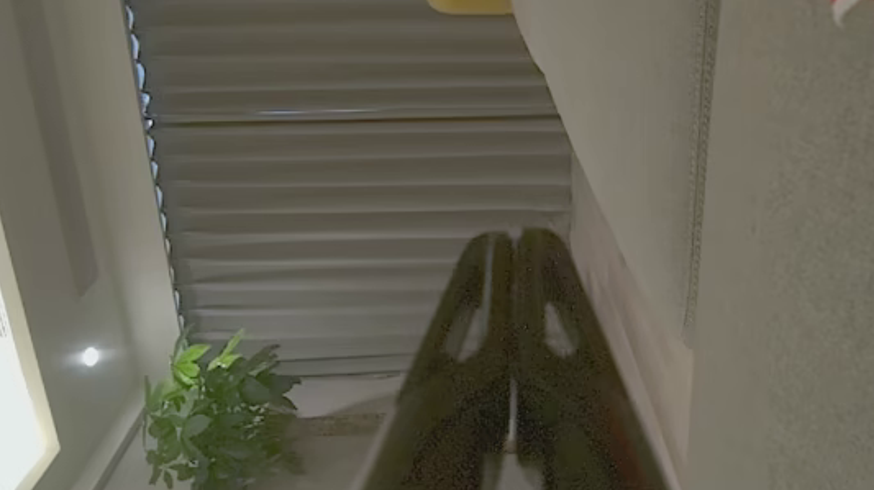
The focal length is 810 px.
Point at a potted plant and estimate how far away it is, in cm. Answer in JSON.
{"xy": [217, 415], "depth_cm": 349.1}
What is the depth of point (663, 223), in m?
0.662
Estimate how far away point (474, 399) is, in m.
0.078
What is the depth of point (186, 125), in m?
3.840
